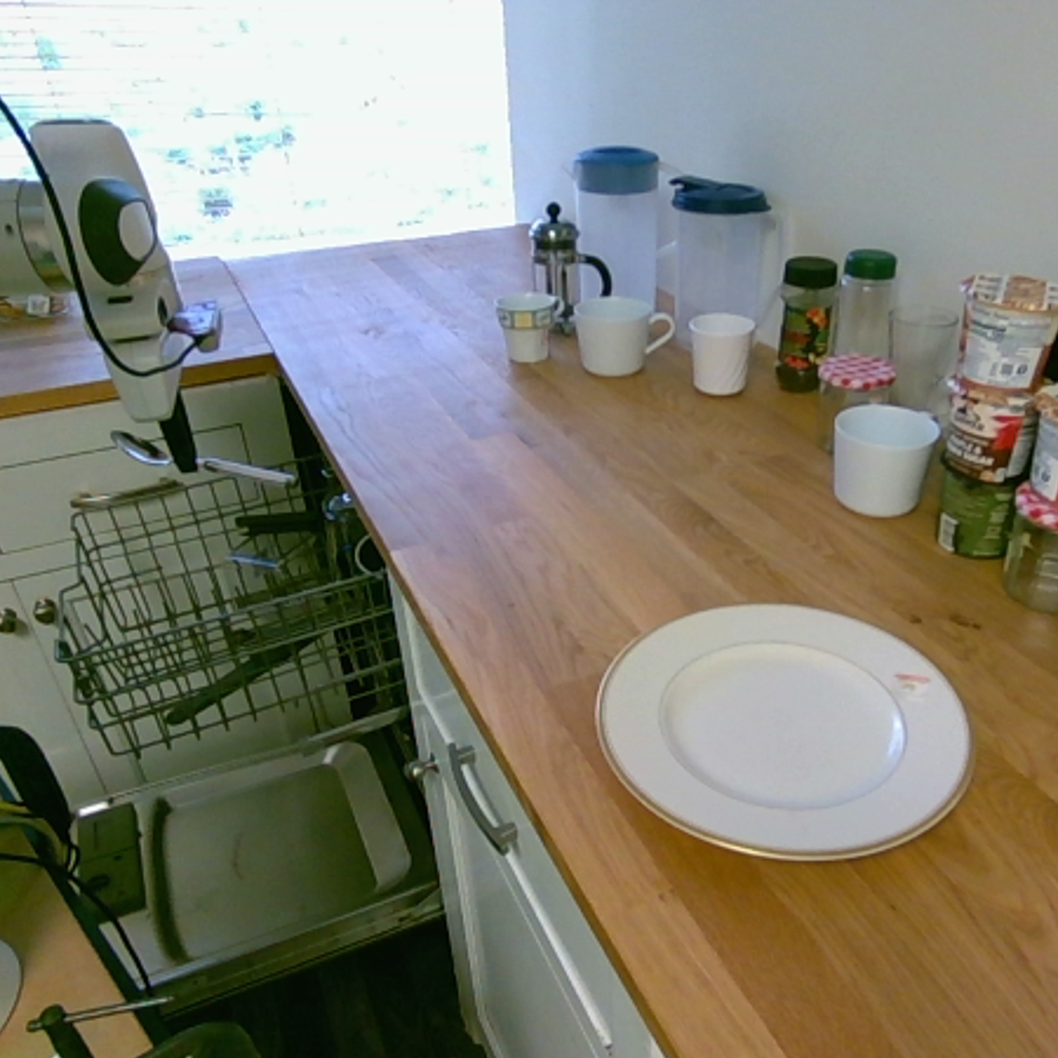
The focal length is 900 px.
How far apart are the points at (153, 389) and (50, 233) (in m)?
0.160
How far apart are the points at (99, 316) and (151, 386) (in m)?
0.074
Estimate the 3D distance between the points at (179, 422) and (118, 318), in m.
0.148
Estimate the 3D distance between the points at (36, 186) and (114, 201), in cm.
5.5
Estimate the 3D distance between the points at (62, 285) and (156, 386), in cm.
11.5
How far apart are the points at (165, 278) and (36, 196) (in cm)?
14.9
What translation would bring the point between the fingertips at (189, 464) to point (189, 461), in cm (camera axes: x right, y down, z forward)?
0.6, -0.1, -1.2
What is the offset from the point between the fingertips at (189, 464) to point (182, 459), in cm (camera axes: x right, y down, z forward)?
0.0, -0.3, -1.6
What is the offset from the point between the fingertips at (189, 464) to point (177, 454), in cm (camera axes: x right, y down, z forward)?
-0.2, -0.8, -2.1
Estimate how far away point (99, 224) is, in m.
0.744
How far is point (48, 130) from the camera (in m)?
0.773
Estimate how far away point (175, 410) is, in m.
0.943
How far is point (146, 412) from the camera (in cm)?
86.0
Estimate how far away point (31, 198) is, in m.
0.729
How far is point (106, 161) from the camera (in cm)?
78.9
